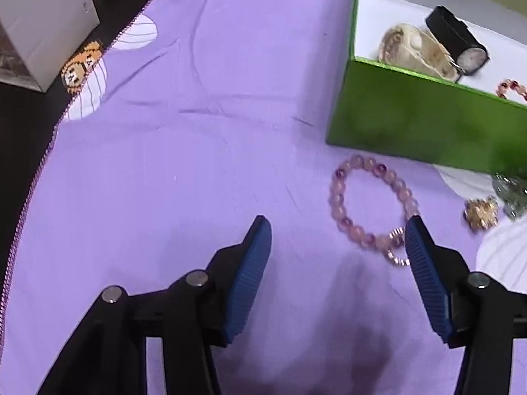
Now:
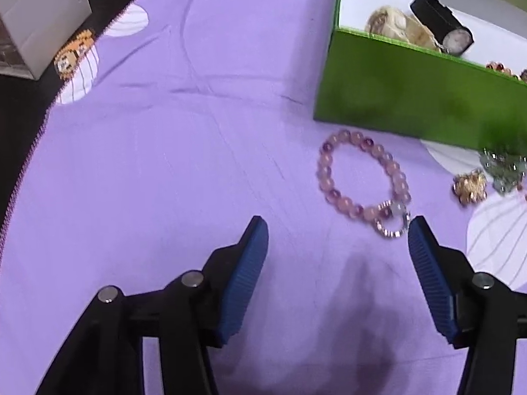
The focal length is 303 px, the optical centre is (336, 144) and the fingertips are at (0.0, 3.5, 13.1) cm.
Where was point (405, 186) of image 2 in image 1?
[417, 213]
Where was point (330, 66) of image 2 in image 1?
[345, 94]
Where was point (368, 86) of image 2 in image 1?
[382, 111]
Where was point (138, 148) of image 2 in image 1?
[148, 170]
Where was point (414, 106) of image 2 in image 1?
[427, 131]
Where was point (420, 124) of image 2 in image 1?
[432, 148]
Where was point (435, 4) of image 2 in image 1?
[450, 19]
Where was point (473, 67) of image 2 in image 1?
[487, 95]
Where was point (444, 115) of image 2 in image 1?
[457, 140]
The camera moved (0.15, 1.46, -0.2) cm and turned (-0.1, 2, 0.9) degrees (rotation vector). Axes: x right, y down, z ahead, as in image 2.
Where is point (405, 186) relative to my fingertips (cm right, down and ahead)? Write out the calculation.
In image 1: (417, 213)
Lens distortion: small
Without the rotation = (417, 213) rotated by (0.1, -2, -0.9) degrees = (407, 211)
Disparity in y = 211 - 186 = 25 px
Pixels from centre = 211 - 144 = 67 px
Depth = (focal length * move down - pixels from centre * move ahead) / disparity = (303 * 1.46 - 67 * (-0.2)) / 25 = (442.38 - (-13.4)) / 25 = 455.78 / 25 = 18.2 cm
Right of the camera = (x - centre x) * depth / focal length = (405 - 336) * 18.2 / 303 = 4.1 cm
Down from the camera = (y - centre y) * depth / focal length = (186 - 144) * 18.2 / 303 = 2.5 cm
Offset = (right, down, depth) - fingertips = (4.1, 2.5, 18.2) - (0.0, 3.5, 13.1) = (4.1, -1.0, 5.1) cm
Is that point where the fingertips would close? no
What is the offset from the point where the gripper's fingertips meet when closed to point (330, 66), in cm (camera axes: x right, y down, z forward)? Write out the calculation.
In image 1: (345, 94)
Lens distortion: small
Without the rotation = (345, 94) rotated by (0.1, -2, -0.9) degrees = (334, 93)
Disparity in y = 93 - 66 = 27 px
Pixels from centre = 93 - 144 = -51 px
Depth = (focal length * move down - pixels from centre * move ahead) / disparity = (303 * 1.46 - (-51) * (-0.2)) / 27 = (442.38 - 10.2) / 27 = 432.18 / 27 = 16.0 cm
Right of the camera = (x - centre x) * depth / focal length = (330 - 336) * 16.0 / 303 = -0.3 cm
Down from the camera = (y - centre y) * depth / focal length = (66 - 144) * 16.0 / 303 = -4.1 cm
Offset = (right, down, depth) - fingertips = (-0.3, -4.1, 16.0) - (0.0, 3.5, 13.1) = (-0.3, -7.6, 2.9) cm
Is that point where the fingertips would close? no
